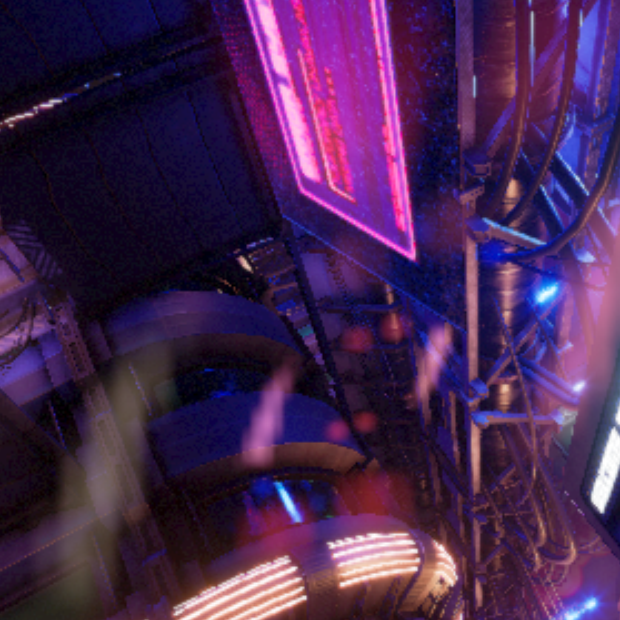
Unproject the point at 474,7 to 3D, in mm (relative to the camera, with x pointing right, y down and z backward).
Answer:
(1766, -3125, -7764)

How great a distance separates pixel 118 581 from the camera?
11.5m

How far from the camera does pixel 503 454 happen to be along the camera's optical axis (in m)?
15.5

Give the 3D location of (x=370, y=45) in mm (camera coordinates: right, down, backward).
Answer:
(711, -2892, -8280)

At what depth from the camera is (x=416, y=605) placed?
1206cm

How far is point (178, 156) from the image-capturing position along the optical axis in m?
12.7

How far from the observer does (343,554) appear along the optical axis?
34.5 ft

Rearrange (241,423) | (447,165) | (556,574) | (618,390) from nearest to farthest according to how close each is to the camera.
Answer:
(618,390)
(447,165)
(241,423)
(556,574)

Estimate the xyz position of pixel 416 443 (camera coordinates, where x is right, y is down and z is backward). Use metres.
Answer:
(3.19, 4.00, -20.42)

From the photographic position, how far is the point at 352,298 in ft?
53.9

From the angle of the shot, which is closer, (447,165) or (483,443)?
(447,165)

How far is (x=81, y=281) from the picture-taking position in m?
13.5

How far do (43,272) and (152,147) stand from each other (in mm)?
2939

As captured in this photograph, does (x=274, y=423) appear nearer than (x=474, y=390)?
No

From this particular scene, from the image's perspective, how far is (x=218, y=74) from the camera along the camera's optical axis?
11.4m

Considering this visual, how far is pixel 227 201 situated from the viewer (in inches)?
539

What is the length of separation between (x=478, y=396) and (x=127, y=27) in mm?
7878

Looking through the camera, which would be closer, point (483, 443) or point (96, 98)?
point (96, 98)

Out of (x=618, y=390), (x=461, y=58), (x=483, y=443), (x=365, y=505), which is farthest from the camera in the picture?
(x=483, y=443)

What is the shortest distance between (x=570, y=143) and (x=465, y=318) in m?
3.20

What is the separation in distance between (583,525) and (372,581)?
78.1 feet

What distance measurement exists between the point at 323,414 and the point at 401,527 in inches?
111

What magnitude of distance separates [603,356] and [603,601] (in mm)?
28557
